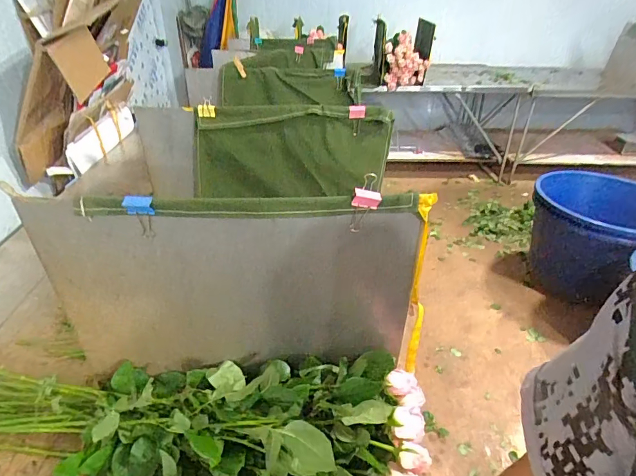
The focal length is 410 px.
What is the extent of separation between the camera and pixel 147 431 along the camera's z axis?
57.2 centimetres

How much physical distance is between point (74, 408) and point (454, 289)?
1725 millimetres

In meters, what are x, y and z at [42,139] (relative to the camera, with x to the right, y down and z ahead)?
(-0.894, -0.319, 1.320)

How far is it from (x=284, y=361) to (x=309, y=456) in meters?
0.15

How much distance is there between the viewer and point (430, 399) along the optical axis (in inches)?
60.56

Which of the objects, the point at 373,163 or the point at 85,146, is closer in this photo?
the point at 373,163

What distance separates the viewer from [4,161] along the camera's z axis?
121.6cm

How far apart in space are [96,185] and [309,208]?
1287 millimetres

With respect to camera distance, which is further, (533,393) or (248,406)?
(248,406)

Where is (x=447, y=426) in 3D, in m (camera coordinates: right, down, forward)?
(0.460, 0.668, 1.440)

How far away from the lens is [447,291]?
2000mm

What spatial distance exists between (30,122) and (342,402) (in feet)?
4.21

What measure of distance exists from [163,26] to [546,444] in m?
2.63

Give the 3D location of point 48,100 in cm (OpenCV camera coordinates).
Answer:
(-83.7, -42.9, 126.1)

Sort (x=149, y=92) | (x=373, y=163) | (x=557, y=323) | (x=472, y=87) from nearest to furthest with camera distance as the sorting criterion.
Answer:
(x=373, y=163) → (x=557, y=323) → (x=149, y=92) → (x=472, y=87)

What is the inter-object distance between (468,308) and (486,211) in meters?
0.85

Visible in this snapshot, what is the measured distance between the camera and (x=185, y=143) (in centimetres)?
80.4

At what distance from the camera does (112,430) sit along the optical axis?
21.99 inches

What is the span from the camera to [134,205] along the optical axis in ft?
1.55

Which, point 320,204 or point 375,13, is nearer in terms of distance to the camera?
point 320,204

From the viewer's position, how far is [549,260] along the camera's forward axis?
179.7cm

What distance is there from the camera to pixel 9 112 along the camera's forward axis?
4.179ft

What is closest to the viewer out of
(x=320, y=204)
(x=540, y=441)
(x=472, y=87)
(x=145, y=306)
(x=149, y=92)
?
(x=540, y=441)
